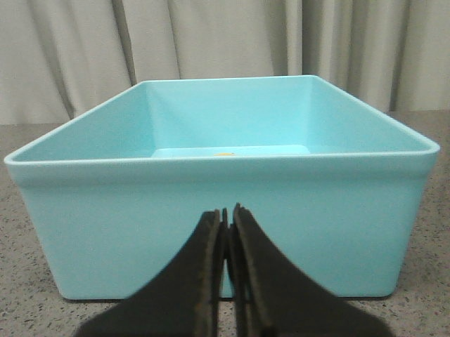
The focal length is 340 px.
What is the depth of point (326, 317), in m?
0.059
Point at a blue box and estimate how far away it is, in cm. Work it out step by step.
Position in the image: (117, 185)
Opposite edges: (20, 189), (423, 185)
Span in pixels = √((423 − 20)² + (189 − 185)²) = 403 px
Real span ≈ 22.0 cm
Distance from the camera = focal length × real span / span in pixels = 340 × 22.0 / 403 = 18.6 cm
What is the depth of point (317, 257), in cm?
20.7
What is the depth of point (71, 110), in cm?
70.8
